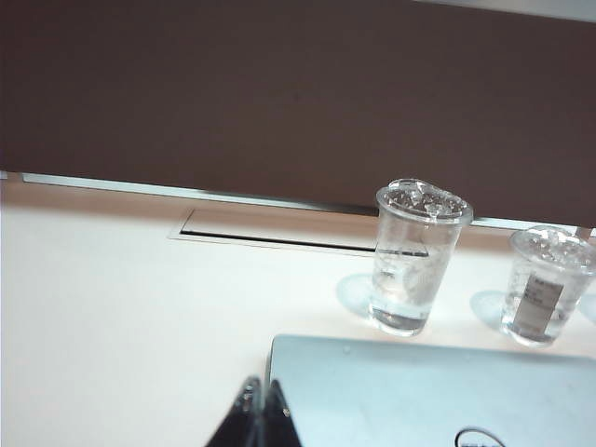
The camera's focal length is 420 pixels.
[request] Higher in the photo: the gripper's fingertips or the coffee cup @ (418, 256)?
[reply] The coffee cup @ (418, 256)
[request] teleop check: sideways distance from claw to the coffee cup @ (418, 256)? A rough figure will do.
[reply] Right by 0.12 m
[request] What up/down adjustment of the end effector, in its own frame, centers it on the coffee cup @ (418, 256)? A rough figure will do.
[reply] Down by 0.15 m
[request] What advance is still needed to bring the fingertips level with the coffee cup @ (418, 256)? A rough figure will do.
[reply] ~0.28 m
